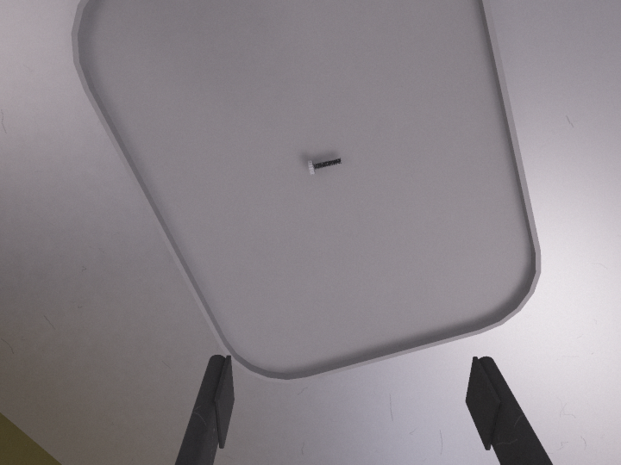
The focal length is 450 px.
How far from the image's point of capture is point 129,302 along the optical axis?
0.341m

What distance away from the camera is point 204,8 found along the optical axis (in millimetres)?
260

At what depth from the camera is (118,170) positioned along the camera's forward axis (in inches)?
11.91

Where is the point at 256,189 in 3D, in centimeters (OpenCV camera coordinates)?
(-3.6, -2.9, 30.0)

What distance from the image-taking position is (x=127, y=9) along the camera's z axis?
262 mm

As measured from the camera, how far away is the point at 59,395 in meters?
0.378

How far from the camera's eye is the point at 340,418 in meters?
0.375

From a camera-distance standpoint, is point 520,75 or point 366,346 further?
point 366,346

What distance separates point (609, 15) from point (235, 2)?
212 millimetres

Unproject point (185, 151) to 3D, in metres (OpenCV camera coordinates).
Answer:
(-0.081, -0.053, 0.292)

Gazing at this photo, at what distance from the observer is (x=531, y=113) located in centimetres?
27.8

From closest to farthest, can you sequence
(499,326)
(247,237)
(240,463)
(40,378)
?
1. (247,237)
2. (499,326)
3. (40,378)
4. (240,463)

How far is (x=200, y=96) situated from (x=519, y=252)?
23.5 centimetres

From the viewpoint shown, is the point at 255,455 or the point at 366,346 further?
the point at 255,455

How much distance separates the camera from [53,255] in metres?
0.329

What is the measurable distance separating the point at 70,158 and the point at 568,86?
0.319 m

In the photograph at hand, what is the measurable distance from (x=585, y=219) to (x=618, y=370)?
0.440ft
